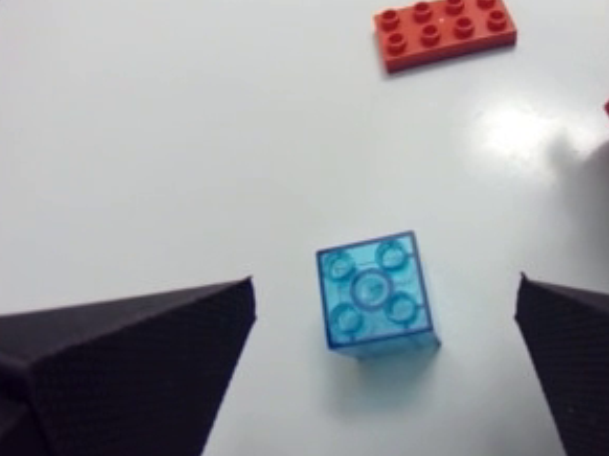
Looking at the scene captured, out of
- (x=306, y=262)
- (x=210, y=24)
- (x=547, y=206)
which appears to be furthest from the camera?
(x=210, y=24)

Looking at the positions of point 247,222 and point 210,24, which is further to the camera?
point 210,24

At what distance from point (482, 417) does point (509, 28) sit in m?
0.164

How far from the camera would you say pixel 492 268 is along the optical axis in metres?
0.164

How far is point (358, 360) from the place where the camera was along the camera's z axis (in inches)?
6.66

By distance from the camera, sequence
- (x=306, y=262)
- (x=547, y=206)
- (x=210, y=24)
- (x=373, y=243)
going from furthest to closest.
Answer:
(x=210, y=24) > (x=306, y=262) > (x=547, y=206) > (x=373, y=243)

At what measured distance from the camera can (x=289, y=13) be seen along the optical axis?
0.795 ft

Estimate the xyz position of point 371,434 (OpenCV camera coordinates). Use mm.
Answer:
(21, 75, 159)

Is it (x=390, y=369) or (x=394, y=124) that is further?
(x=394, y=124)

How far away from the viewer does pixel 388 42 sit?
0.649 feet

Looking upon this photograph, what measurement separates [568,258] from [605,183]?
36mm

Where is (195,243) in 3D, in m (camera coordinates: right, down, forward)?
(-0.049, 0.008, 0.210)

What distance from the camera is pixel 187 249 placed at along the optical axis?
210 millimetres

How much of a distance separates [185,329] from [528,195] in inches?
5.42

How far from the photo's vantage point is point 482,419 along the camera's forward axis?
14.8 cm

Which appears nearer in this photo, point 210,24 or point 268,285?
point 268,285

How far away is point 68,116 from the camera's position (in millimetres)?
277

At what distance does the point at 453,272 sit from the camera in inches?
6.63

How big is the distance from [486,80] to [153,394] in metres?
0.180

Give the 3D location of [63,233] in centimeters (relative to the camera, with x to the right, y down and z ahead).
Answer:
(-13.5, 0.7, 24.1)

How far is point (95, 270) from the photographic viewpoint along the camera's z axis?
0.736 ft

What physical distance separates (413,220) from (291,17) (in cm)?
13.6

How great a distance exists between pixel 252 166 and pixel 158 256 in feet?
0.200
